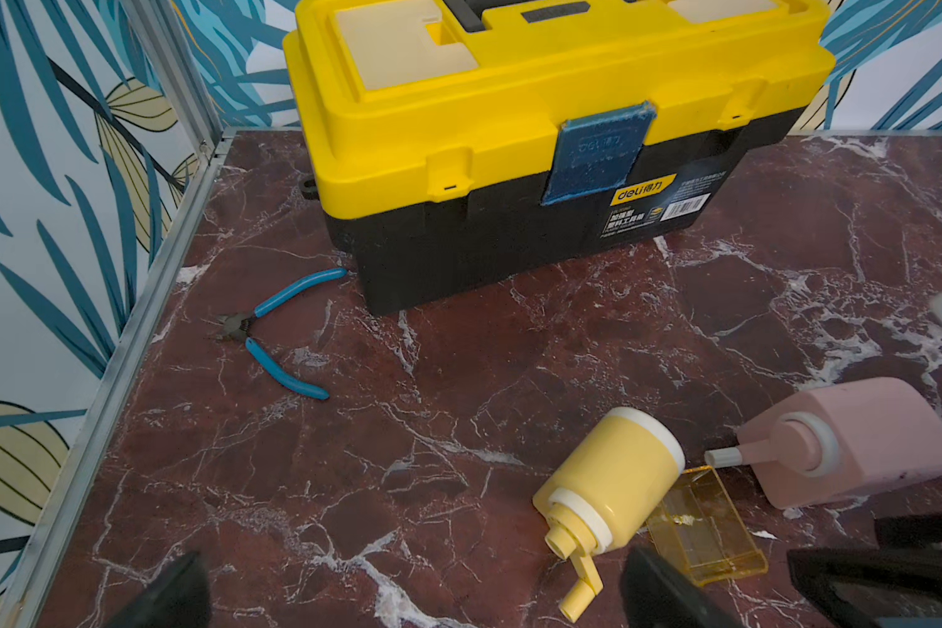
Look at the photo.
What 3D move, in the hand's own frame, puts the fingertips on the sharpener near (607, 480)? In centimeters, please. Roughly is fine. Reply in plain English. It's 10 centimetres right, 8 centimetres down and 10 centimetres forward.
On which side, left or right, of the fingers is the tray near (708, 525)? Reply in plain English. Right, judging by the image.
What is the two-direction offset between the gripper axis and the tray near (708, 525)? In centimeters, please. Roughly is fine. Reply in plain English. Aligning the claw with the tray near (708, 525) in the gripper's own frame takes 20 centimetres right and 15 centimetres down.
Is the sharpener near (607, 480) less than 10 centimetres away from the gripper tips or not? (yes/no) No.
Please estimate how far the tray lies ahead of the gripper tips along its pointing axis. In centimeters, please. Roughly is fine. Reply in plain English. 13 centimetres along the approach axis.
